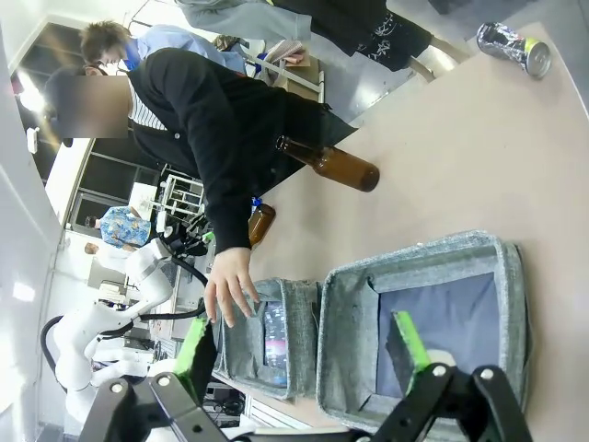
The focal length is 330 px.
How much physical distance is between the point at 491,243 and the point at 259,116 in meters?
0.76

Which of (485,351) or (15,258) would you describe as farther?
(15,258)

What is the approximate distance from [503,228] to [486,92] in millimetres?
207

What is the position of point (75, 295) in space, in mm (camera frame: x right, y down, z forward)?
(-3966, 1218, 4968)

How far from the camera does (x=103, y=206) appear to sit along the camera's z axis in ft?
18.57

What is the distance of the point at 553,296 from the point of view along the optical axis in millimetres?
273

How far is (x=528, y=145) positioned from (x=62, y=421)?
6539mm

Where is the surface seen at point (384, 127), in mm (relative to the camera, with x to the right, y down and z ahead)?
(169, -189, 592)

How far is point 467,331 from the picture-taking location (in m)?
0.35

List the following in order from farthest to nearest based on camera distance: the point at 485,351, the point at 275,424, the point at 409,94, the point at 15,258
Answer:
the point at 15,258 → the point at 409,94 → the point at 275,424 → the point at 485,351

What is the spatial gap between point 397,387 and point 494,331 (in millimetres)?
170

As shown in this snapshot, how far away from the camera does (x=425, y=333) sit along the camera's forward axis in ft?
1.34

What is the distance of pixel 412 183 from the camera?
0.50 metres

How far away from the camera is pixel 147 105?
31.32 inches

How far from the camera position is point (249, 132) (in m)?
0.91

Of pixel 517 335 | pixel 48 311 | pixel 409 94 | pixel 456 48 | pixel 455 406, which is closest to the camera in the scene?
pixel 455 406

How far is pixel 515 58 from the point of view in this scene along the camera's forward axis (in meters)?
0.32

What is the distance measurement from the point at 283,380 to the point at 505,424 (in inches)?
25.91

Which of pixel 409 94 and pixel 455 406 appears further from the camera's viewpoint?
pixel 409 94

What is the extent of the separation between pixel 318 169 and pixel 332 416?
15.14 inches

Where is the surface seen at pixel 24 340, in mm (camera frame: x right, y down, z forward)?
(-3850, 1603, 3368)

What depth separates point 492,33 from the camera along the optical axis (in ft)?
1.13

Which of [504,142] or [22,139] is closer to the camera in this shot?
[504,142]
